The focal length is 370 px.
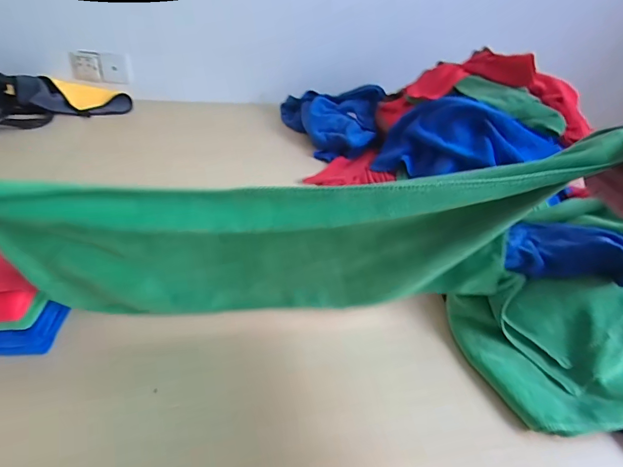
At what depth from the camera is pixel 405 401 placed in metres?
0.489

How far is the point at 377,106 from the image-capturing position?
3.681ft

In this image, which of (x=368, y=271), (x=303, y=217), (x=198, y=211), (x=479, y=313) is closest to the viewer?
(x=198, y=211)

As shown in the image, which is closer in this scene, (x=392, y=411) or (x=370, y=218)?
(x=370, y=218)

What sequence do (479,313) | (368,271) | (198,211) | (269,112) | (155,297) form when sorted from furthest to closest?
(269,112) → (479,313) → (368,271) → (155,297) → (198,211)

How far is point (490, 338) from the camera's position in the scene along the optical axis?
55.3cm

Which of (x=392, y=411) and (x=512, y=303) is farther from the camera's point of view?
(x=512, y=303)

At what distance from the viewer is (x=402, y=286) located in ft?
1.731

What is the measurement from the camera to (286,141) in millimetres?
1101

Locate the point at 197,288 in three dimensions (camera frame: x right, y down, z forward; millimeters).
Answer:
(-155, 74, 482)

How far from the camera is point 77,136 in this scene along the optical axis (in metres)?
1.027

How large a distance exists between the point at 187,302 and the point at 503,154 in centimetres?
74.2

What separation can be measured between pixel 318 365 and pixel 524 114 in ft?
2.517

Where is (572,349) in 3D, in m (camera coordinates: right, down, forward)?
(0.344, 0.154, 0.523)

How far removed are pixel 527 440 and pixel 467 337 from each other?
0.450 ft

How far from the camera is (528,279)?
561 millimetres

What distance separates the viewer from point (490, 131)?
870 mm

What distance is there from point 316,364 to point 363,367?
6.7cm

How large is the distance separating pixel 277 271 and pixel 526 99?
756mm

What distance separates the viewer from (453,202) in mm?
352

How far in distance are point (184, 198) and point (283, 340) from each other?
30.8cm

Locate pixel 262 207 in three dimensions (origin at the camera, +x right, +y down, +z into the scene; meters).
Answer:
(-0.045, -0.023, 0.325)
